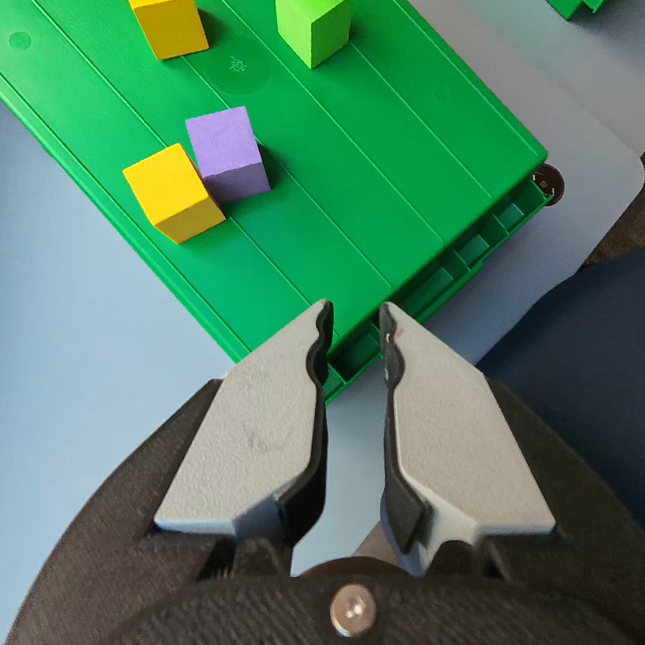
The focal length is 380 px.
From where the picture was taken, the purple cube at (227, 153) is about 16.4 cm away.
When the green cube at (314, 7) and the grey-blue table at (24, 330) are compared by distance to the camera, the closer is the green cube.
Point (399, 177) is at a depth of 18.9 cm.
